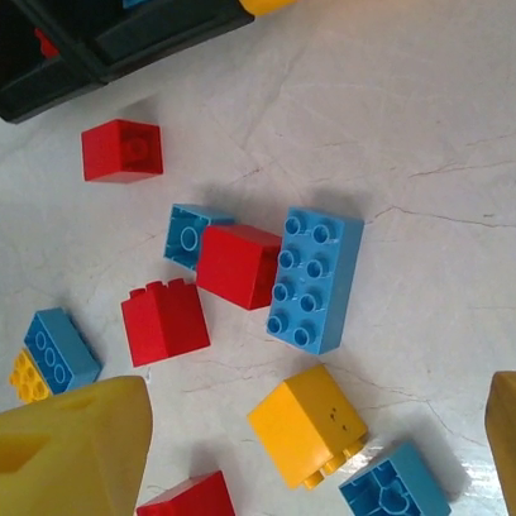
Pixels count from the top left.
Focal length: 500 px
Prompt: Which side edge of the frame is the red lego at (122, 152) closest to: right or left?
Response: Left

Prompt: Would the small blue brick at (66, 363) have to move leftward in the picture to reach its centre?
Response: No

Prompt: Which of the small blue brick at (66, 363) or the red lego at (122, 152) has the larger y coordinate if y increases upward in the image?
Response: The red lego

